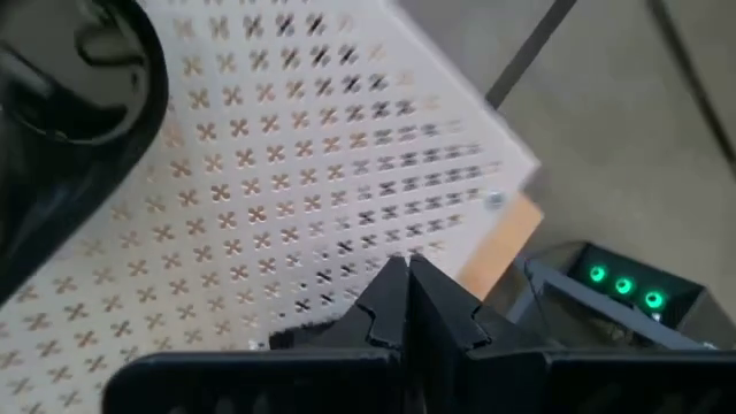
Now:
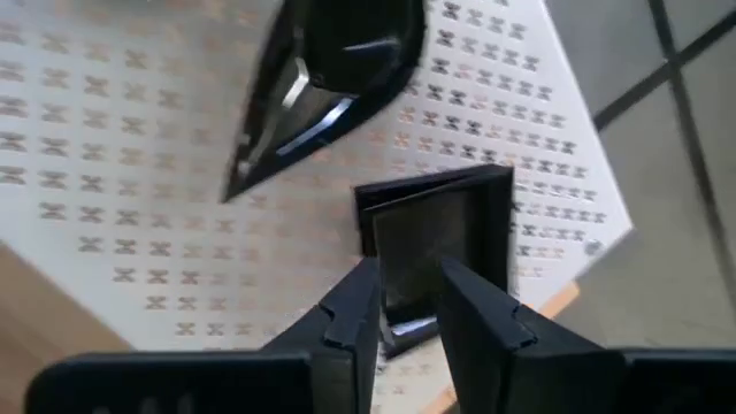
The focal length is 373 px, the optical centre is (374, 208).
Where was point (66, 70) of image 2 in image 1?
out of view
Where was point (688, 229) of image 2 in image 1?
[668, 98]
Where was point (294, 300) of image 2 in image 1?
hidden
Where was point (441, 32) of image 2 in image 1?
[209, 22]
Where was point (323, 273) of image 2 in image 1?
[185, 326]
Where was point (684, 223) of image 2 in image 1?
[664, 94]
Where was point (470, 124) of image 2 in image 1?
[294, 117]
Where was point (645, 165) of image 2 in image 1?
[613, 44]
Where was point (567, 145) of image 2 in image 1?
[426, 102]
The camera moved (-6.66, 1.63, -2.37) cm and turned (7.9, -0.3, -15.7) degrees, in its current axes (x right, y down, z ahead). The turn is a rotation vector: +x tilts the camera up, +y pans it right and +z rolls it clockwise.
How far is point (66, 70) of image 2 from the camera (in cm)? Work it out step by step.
Match in image 1: out of view, so can't triangulate
Depth ≈ 12.3 cm
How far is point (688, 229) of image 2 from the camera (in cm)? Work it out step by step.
Match in image 1: (668, 98)
Lens distortion: small
Corrected for the turn = (668, 98) rotated by (-7.9, 0.3, 15.7) degrees = (678, 233)
Parallax in x = 678 - 688 = -10 px
Pixels from centre = 678 - 374 = 304 px
Depth = (focal length * move right - pixels from centre * move ahead) / parallax = (373 * (-6.66) - 304 * (-2.37)) / (-10) = (-2484.18 - (-720.48)) / (-10) = -1763.7 / (-10) = 176.4 cm
